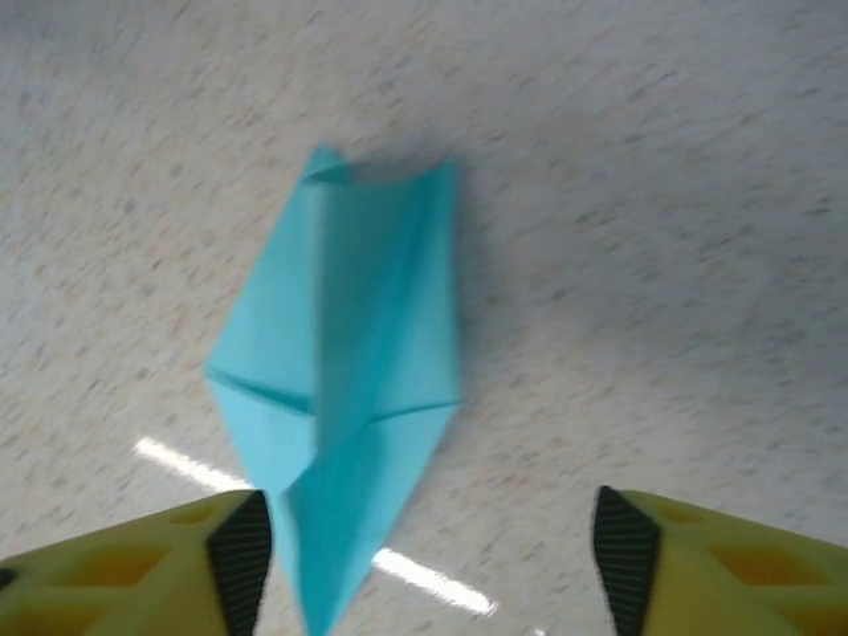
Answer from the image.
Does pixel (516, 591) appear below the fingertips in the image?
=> Yes.
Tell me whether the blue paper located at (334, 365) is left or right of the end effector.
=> Left.
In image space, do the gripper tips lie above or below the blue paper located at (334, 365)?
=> Below.
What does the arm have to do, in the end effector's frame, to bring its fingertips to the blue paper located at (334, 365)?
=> 34 mm to the left, 22 mm down, 90 mm forward.
